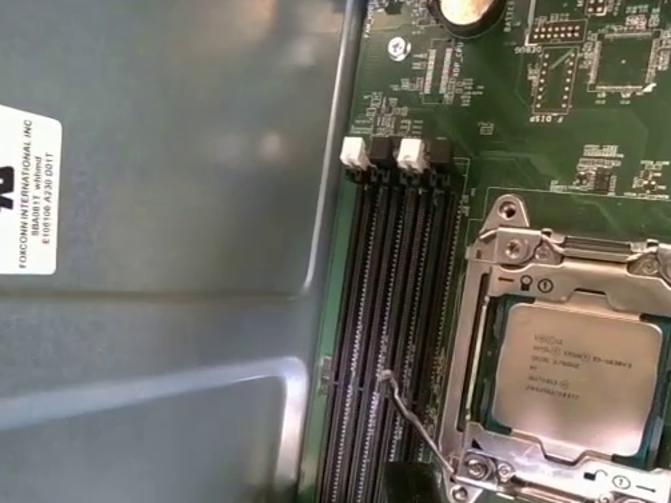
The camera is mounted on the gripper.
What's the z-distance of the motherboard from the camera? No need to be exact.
About 15 cm.
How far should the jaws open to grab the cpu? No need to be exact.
About 4 cm.
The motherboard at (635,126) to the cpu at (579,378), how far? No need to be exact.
About 7 cm.
